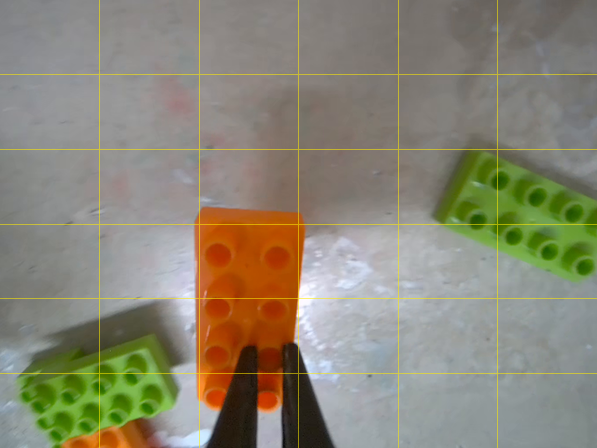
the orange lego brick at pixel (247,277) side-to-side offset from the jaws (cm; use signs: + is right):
-0.6
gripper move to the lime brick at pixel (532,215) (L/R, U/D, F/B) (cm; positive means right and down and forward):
10.7, -2.6, 4.3
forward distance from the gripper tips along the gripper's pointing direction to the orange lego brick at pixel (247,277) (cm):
0.5
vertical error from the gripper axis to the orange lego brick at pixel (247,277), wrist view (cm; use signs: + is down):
-2.8
